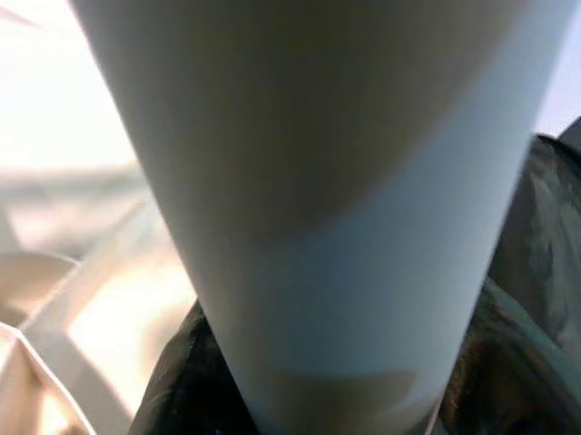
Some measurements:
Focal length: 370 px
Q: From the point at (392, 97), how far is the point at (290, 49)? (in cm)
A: The estimated distance from the point at (290, 49) to the point at (392, 97) is 1.1 cm.
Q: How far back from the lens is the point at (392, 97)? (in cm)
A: The distance between the lens and the point at (392, 97) is 3.8 cm.
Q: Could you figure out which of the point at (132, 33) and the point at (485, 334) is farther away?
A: Checking the point at (132, 33) against the point at (485, 334), the farther from the camera turns out to be the point at (485, 334).
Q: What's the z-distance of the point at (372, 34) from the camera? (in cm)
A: The distance between the lens and the point at (372, 34) is 3.4 cm.
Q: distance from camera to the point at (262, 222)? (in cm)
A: As far as I can tell, the point at (262, 222) is 4.6 cm from the camera.
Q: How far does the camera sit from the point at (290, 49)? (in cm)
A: From where the picture was taken, the point at (290, 49) is about 3.5 cm away.
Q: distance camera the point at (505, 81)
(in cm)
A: From the lens, the point at (505, 81) is about 4.1 cm away.
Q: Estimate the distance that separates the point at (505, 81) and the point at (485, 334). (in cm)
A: Straight-line distance, the point at (505, 81) to the point at (485, 334): 4.1 cm.
